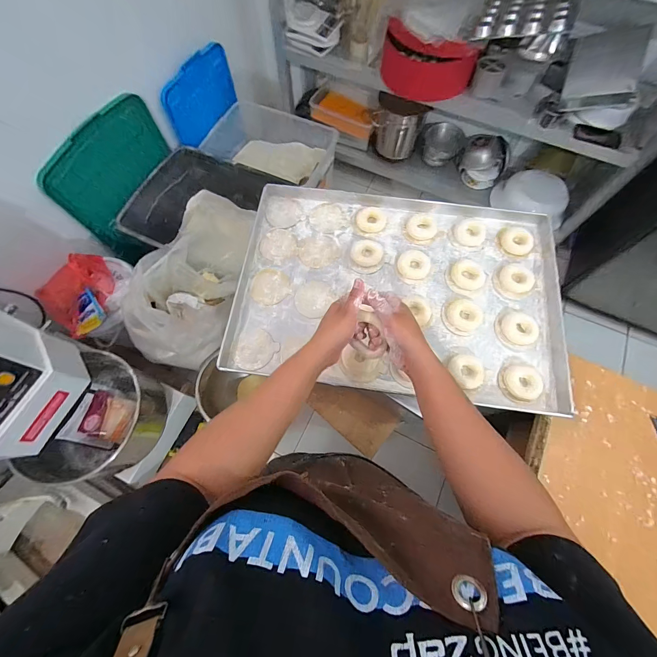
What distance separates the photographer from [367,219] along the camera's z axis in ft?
2.064

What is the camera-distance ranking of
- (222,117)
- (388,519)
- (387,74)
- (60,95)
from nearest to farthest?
(388,519), (60,95), (387,74), (222,117)

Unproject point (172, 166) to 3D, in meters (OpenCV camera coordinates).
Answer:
(-0.650, -0.676, 1.270)

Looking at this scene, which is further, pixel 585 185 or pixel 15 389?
pixel 585 185

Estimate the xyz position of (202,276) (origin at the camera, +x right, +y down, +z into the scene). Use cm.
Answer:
(-43.7, -18.1, 105.6)

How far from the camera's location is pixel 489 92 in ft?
3.831

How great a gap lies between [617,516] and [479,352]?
0.389 m

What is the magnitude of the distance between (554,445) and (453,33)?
1.305 m

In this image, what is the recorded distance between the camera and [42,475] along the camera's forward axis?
864 mm

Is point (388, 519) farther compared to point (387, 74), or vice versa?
point (387, 74)

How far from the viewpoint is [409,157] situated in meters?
1.576

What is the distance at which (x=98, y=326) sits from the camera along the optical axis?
3.440 ft

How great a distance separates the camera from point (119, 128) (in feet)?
3.423

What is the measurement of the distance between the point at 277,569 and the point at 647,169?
63.41 inches

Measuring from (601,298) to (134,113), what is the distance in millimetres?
1991

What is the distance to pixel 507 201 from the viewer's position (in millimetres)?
1446

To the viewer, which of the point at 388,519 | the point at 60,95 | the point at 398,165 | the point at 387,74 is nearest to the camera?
the point at 388,519

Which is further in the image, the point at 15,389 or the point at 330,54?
the point at 330,54

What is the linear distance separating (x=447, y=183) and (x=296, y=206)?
1.251m

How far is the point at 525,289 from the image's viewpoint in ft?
1.877

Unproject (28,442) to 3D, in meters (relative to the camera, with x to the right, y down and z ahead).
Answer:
(-0.682, 0.259, 0.691)

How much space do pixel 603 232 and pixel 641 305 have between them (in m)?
0.359

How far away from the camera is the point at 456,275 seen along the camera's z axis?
58.8 centimetres
